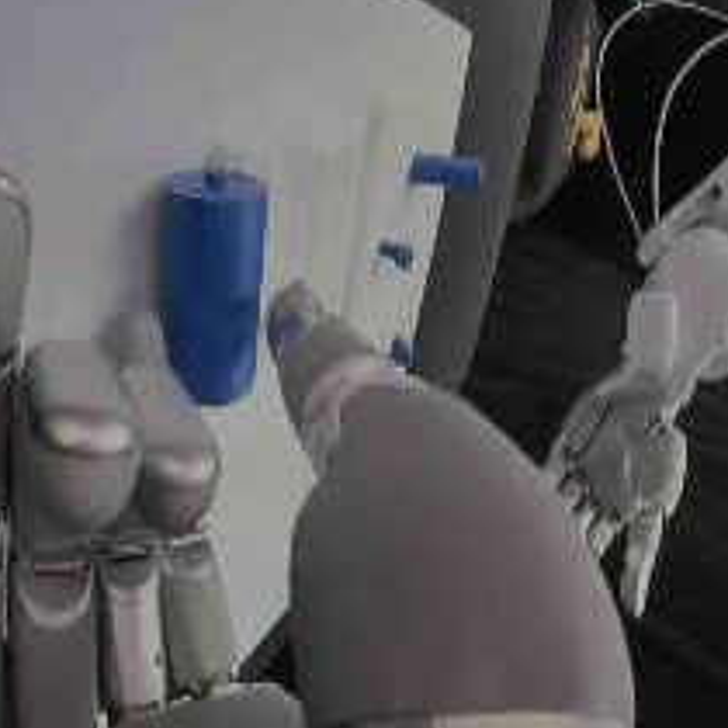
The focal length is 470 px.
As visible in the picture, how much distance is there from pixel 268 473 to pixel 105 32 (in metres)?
0.209

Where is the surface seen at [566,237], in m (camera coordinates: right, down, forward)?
(1.346, -0.666, 2.977)

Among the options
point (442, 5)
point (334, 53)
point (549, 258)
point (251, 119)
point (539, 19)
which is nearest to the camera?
point (251, 119)

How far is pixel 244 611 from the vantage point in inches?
11.99

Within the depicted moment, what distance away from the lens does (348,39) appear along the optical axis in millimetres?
204

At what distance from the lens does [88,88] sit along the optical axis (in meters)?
0.104

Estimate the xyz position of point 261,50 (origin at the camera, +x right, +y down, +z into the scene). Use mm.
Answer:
(-33, -94, 159)

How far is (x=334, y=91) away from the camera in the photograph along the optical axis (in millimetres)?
207

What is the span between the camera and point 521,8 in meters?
0.472

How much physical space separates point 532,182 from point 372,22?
4.486 feet

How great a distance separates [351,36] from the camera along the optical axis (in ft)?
0.676

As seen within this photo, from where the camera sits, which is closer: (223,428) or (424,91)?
(223,428)

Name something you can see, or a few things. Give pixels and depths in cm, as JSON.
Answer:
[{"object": "blue cylinder", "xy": [213, 279], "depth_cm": 13.2}, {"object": "board", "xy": [88, 8], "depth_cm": 9.6}]

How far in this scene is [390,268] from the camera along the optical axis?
1.075ft

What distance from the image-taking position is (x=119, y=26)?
0.106 m

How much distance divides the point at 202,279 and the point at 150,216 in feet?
0.094

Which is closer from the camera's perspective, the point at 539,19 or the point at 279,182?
the point at 279,182

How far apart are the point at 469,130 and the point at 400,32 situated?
18.9cm
